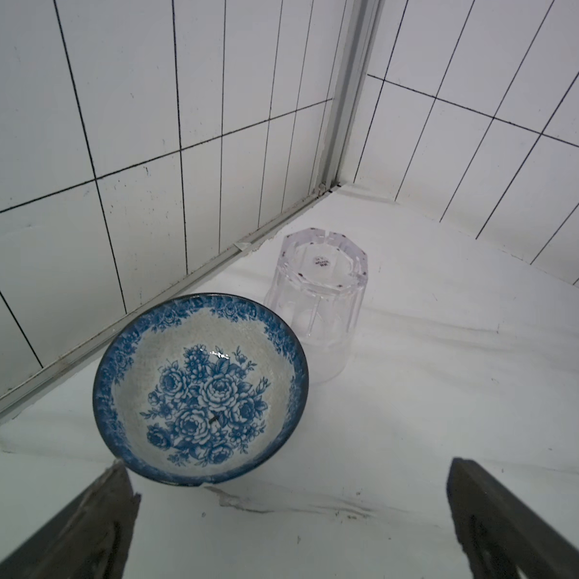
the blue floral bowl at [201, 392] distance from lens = 0.232m
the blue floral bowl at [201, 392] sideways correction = 0.058m left
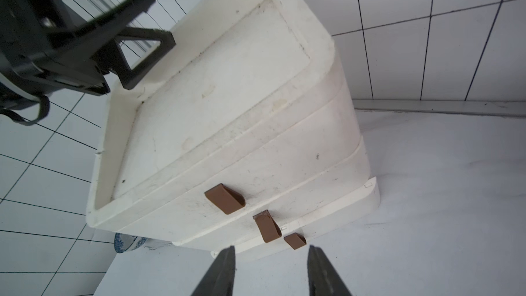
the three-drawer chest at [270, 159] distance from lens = 0.161m
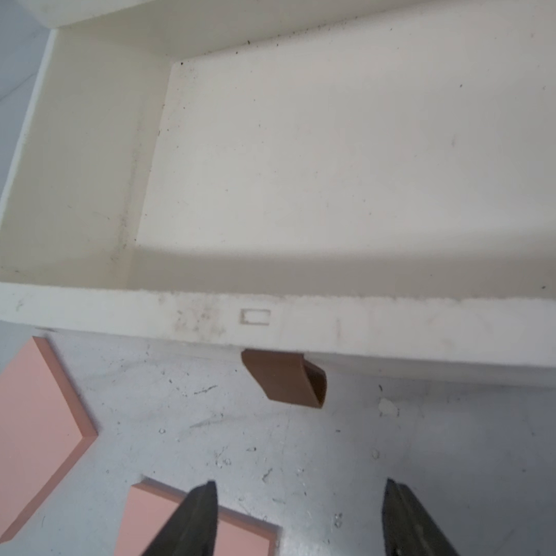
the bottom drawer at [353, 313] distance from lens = 0.091m
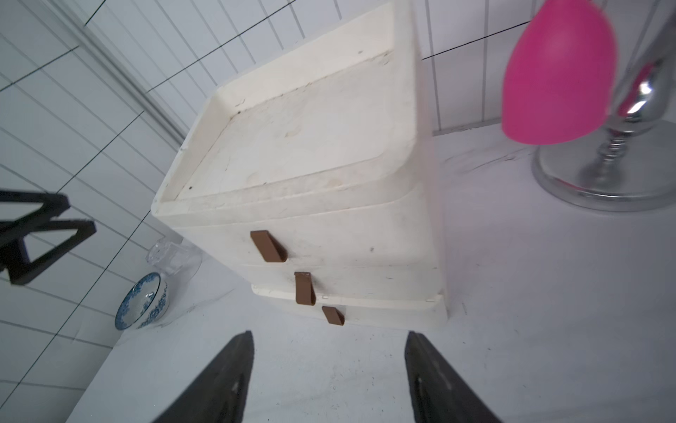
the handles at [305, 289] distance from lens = 0.252m
